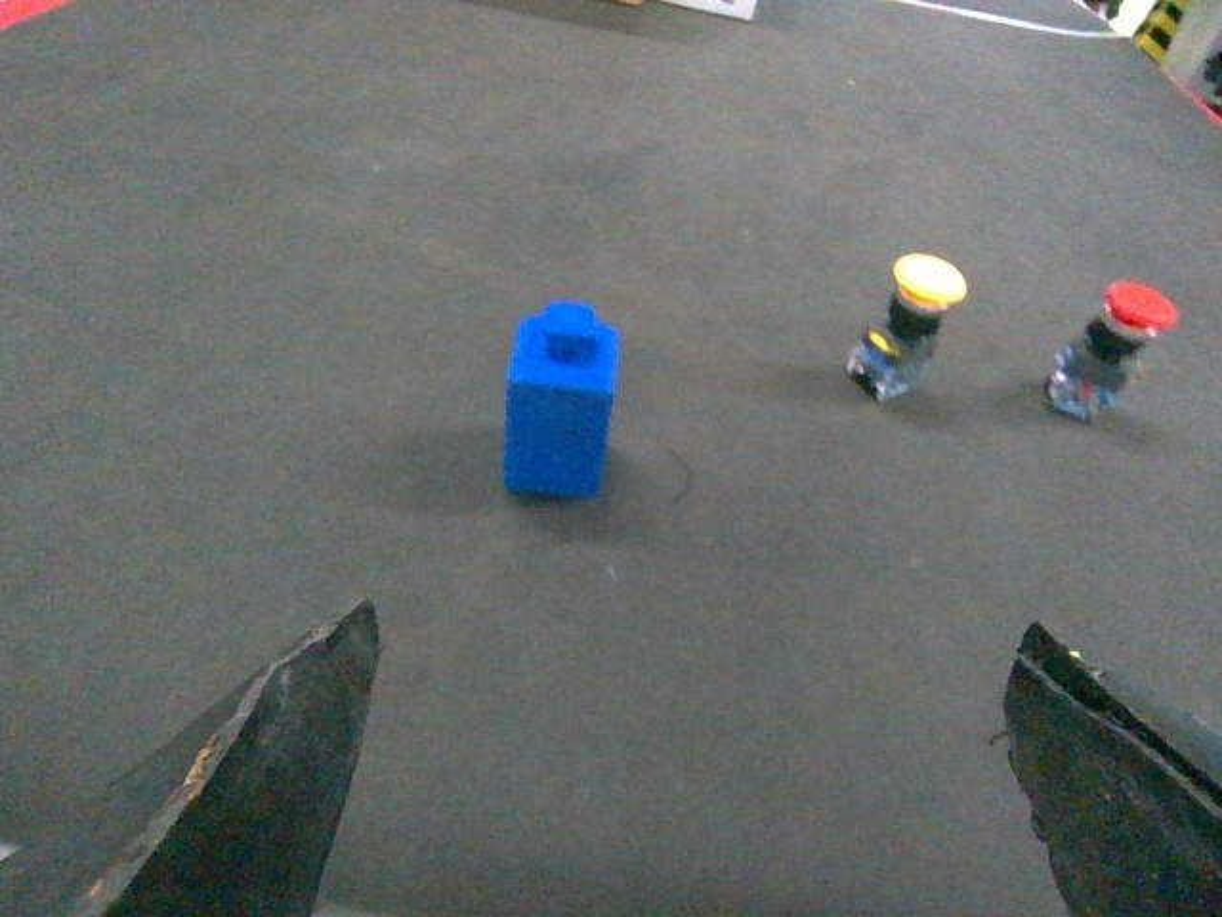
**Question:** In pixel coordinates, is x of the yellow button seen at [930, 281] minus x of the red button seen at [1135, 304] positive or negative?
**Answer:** negative

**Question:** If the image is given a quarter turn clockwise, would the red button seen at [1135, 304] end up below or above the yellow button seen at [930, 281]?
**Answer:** below

